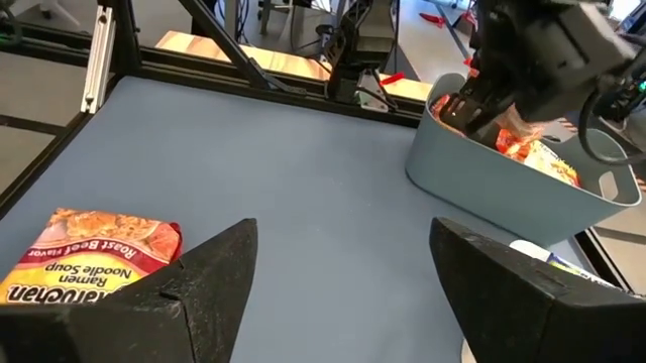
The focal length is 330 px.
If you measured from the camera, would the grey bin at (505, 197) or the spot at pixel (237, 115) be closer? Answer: the grey bin at (505, 197)
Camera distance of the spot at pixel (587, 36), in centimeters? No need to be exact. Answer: about 24 cm
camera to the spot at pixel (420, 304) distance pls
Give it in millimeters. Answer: about 362 mm
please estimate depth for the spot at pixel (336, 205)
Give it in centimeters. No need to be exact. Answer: about 44 cm
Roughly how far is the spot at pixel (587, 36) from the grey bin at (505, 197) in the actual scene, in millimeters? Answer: about 227 mm
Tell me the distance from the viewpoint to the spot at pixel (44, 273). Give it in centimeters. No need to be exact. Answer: about 27 cm
